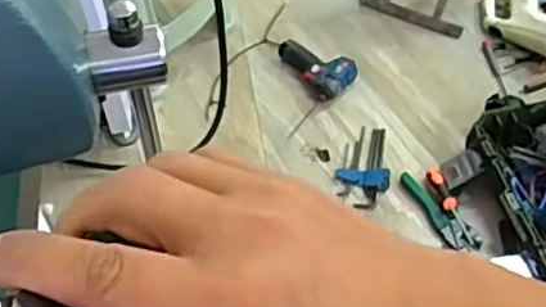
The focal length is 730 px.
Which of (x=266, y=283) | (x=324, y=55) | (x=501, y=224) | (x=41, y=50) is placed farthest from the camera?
(x=324, y=55)

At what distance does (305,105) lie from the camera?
1684 millimetres

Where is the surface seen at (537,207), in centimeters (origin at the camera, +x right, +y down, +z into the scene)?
(51.5, 10.5, 140.5)

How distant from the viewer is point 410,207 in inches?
58.37

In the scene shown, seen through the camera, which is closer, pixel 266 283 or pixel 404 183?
pixel 266 283

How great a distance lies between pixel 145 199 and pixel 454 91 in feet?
5.035

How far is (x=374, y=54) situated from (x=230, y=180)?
5.225 feet

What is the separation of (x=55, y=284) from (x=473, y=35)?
69.64 inches

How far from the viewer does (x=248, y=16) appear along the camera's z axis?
1928 mm

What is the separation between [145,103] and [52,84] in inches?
3.23

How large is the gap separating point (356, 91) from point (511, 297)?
4.907 ft

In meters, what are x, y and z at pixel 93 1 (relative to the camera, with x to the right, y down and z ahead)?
(-0.320, -0.271, 1.313)

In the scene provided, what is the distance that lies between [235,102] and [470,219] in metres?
0.608

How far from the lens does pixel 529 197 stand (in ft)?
4.745

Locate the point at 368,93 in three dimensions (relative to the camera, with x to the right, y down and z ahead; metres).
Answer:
(0.226, -0.143, 1.718)

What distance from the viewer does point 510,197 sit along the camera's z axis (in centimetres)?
138.0

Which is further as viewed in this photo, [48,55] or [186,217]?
[48,55]

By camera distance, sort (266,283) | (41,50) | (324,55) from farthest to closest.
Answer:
(324,55), (41,50), (266,283)

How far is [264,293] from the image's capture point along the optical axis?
20.8cm

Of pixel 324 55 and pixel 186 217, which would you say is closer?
pixel 186 217

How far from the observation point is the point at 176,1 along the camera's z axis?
6.572ft

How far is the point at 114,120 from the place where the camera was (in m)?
1.552

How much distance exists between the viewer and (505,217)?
141.4cm
